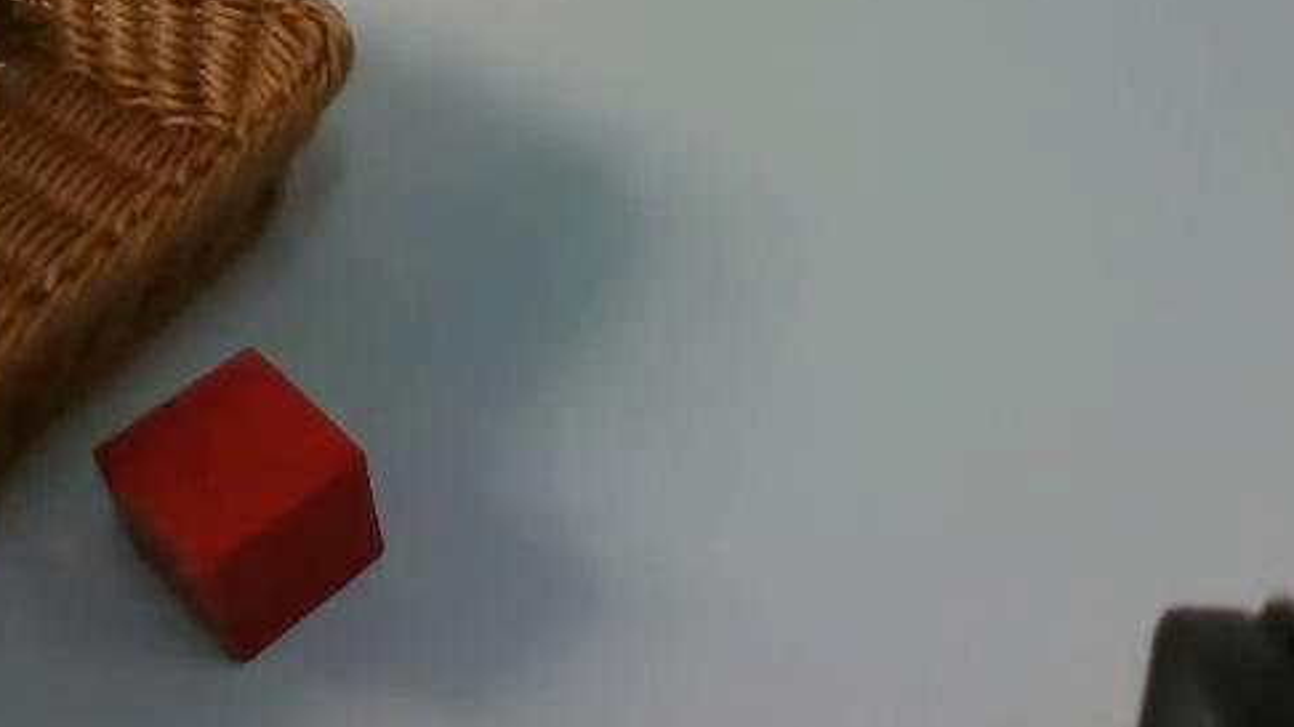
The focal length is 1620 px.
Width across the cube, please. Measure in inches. 2.5 inches
